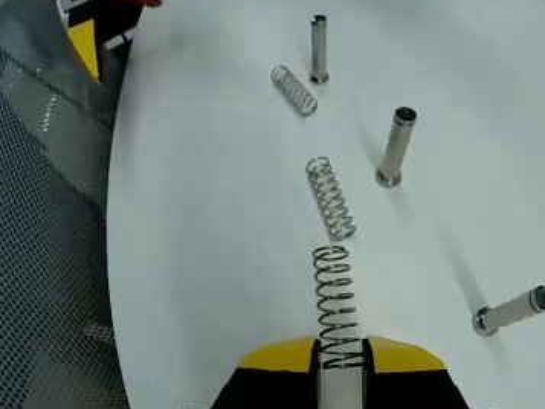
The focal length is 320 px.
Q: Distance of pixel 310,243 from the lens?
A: About 7.2in.
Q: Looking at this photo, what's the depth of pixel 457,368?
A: I'd say 5.3in.
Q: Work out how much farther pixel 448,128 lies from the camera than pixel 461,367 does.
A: It's 3.1in farther away.
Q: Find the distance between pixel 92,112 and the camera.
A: It's roughly 12.2in from the lens.
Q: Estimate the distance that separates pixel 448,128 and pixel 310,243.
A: Roughly 5.4in.
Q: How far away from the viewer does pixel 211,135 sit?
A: Around 9.3in.
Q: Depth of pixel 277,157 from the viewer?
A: It's about 8.5in away.
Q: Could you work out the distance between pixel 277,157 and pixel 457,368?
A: I'd say 6.7in.
